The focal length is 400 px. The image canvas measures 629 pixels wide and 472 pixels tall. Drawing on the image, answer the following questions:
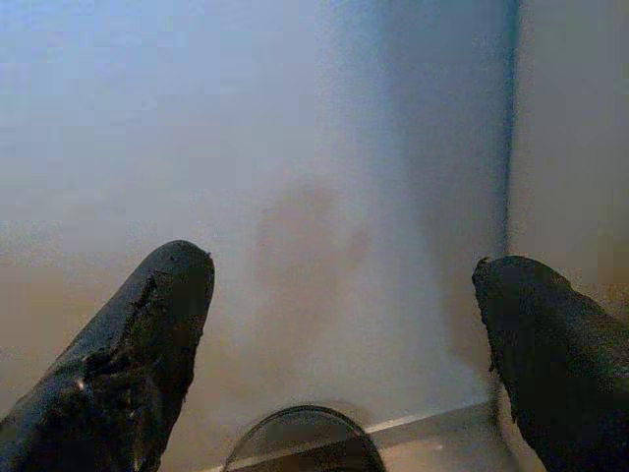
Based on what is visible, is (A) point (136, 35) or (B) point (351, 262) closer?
(A) point (136, 35)

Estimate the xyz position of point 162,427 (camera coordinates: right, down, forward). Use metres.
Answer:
(-0.026, 0.034, 0.069)

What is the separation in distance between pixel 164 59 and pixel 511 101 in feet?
0.911

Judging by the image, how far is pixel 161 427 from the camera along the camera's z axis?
0.069m

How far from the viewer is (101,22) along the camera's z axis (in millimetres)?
268

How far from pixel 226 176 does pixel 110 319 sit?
11.83 inches

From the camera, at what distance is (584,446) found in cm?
6.5

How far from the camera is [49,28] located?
0.874 ft

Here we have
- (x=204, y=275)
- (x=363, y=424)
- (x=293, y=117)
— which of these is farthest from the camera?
(x=363, y=424)

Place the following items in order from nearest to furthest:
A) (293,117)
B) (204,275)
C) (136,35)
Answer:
(204,275) < (136,35) < (293,117)

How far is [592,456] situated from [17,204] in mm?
419

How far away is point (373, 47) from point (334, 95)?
0.045m

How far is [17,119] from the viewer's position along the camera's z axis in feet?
0.984

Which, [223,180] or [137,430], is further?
[223,180]

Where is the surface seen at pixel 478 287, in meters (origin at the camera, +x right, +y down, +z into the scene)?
(0.042, 0.015, 0.103)

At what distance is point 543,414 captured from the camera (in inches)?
2.91

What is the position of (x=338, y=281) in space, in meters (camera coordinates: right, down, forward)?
(0.028, 0.059, 0.469)

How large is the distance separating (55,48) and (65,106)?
0.041m

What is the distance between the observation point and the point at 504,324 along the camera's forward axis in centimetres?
8.7

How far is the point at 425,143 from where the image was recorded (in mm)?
352

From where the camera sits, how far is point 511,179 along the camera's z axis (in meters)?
0.377

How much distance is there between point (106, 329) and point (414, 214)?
1.228 ft
